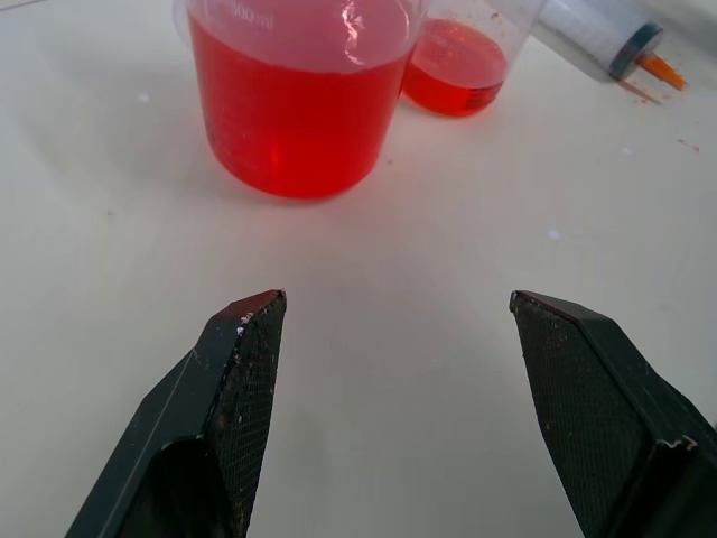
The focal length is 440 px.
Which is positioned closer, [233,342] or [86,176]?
[233,342]

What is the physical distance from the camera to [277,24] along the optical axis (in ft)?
0.425

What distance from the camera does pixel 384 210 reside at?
20.5 cm

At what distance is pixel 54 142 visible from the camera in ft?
0.626

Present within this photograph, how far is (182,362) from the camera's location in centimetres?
6.8

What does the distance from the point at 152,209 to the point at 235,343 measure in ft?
0.445

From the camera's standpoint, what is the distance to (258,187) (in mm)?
190

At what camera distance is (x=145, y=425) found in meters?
0.060

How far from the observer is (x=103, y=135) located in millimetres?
197

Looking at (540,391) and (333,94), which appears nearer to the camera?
(540,391)

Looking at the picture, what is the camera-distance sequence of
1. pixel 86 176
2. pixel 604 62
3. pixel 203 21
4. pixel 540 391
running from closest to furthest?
pixel 540 391
pixel 203 21
pixel 86 176
pixel 604 62

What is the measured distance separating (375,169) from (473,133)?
0.068 meters

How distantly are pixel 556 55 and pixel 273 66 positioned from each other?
0.252 metres

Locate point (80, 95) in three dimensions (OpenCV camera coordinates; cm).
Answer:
(-13.0, -8.3, 20.6)

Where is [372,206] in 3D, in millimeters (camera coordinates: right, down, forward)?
(8, -30, 205)

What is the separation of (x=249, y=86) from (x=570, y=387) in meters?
0.132

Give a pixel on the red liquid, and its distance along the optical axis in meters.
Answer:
[294, 113], 0.156 meters

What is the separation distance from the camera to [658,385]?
0.209 ft
